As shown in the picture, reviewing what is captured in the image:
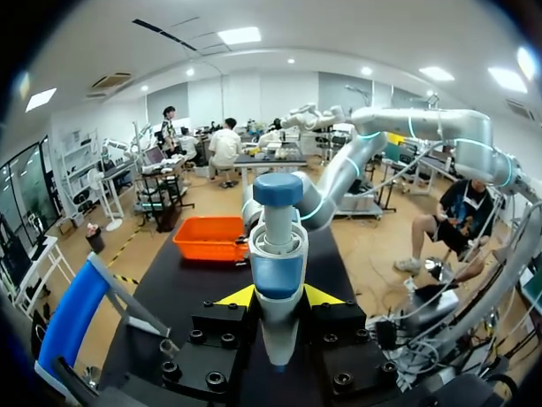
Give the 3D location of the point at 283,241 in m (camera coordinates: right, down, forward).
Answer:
(0.005, 0.016, 0.077)

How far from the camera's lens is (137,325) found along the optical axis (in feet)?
1.10

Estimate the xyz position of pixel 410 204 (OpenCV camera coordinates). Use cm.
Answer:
(235.0, -2.0, 254.0)

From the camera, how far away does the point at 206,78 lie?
169.20 inches

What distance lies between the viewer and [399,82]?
3.38 m

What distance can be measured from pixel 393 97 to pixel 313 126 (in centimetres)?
493.0

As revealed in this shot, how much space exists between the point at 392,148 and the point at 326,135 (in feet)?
7.56

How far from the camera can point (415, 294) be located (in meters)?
0.78

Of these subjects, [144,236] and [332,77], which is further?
[332,77]

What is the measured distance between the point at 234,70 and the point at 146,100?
3103mm

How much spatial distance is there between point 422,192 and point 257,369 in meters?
4.13

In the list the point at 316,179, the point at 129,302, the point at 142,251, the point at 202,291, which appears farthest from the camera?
the point at 316,179

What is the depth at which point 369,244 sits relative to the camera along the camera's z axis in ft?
5.76

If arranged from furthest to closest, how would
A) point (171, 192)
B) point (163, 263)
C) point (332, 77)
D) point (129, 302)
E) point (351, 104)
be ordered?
point (351, 104), point (332, 77), point (171, 192), point (163, 263), point (129, 302)

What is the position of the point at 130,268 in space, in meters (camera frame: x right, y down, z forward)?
(-1.490, 0.646, 1.478)

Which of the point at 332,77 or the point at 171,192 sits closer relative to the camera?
the point at 171,192

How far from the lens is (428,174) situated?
11.628 feet

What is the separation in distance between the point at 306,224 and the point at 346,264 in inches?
49.59

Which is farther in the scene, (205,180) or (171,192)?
(205,180)

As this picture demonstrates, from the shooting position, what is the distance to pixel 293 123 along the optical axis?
165.2 cm

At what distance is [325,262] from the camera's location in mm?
584

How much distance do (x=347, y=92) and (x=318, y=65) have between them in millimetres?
1381

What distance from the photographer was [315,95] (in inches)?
175.83
